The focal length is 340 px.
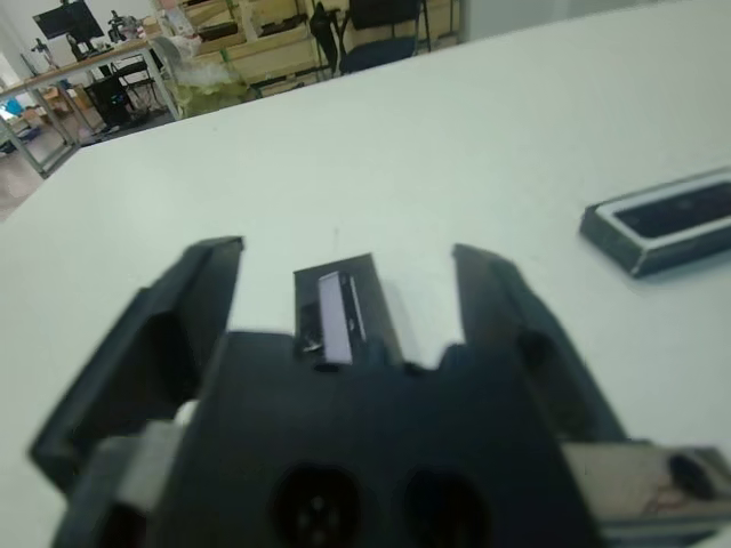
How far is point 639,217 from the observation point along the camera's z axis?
7.70 inches

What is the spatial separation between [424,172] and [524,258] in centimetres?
14.4

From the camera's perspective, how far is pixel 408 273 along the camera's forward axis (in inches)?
9.18

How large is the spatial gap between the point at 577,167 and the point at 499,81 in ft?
0.820

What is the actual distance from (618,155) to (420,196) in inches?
6.53

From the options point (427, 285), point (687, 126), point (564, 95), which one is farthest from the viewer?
point (564, 95)

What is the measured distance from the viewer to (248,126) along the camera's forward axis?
55.8 centimetres

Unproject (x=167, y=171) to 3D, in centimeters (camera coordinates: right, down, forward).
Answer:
(-26.3, -15.2, 48.8)

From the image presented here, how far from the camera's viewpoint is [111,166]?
0.572 metres

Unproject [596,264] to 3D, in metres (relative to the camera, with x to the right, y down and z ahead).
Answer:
(0.150, -0.007, 0.203)

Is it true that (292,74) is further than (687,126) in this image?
Yes

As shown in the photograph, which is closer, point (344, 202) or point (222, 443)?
point (222, 443)

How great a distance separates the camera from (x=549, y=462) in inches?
1.71

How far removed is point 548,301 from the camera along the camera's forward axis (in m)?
0.192

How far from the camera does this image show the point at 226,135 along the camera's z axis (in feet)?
1.807

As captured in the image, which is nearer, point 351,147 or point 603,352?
point 603,352

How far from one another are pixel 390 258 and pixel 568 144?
0.212m

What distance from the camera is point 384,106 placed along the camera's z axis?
48.2 centimetres

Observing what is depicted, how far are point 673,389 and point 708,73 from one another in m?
0.442

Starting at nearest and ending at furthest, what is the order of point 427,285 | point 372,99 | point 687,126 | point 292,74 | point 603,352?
point 603,352, point 427,285, point 687,126, point 372,99, point 292,74

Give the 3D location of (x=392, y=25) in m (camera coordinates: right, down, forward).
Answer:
(0.299, -1.717, 2.291)

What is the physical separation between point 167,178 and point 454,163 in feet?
1.255

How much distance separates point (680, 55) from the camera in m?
0.408
